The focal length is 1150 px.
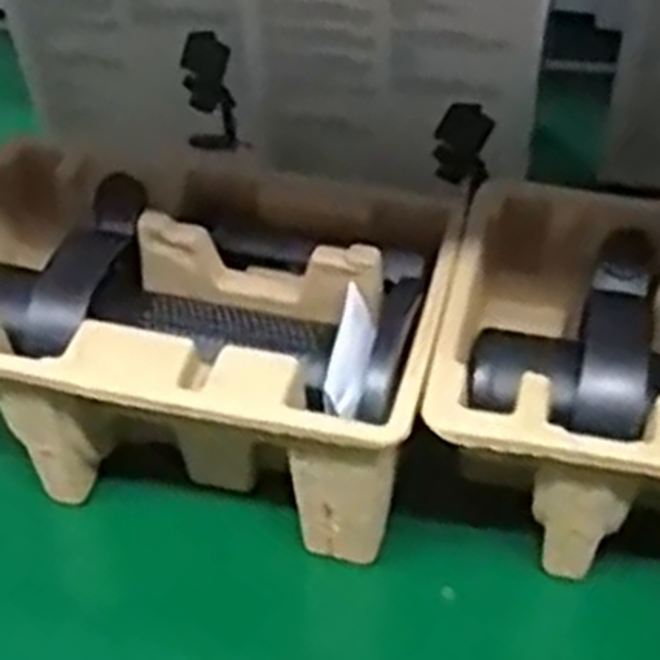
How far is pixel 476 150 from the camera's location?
612 millimetres

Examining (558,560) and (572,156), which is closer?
(558,560)

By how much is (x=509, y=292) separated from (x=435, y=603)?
0.14m

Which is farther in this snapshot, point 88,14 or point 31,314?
point 88,14

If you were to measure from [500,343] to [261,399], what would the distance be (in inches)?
4.56

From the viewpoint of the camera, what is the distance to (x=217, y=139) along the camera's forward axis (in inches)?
27.01

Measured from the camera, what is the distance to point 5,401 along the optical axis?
486 millimetres

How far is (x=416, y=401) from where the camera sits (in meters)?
0.44

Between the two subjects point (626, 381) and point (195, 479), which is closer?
point (626, 381)

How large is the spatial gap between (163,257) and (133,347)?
0.07 meters

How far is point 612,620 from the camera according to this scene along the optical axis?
19.44 inches

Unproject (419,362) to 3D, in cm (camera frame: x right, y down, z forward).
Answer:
(3.5, 1.3, 45.1)

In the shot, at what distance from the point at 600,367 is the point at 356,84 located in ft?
0.71

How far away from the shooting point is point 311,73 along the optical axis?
1.953 feet

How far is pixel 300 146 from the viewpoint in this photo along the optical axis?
0.64 meters

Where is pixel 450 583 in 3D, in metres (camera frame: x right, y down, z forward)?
(0.053, 0.112, 0.507)

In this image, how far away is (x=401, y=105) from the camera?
602mm

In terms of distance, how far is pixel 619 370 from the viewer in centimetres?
45.6

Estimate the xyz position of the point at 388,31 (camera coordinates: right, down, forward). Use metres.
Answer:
(0.029, -0.147, 0.570)

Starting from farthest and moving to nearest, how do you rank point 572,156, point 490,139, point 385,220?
point 572,156, point 490,139, point 385,220

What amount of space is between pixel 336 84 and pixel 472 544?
24.4cm

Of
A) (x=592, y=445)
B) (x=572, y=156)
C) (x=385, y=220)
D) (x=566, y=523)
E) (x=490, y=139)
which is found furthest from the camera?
(x=572, y=156)

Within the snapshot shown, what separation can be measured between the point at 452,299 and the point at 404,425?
2.57 inches
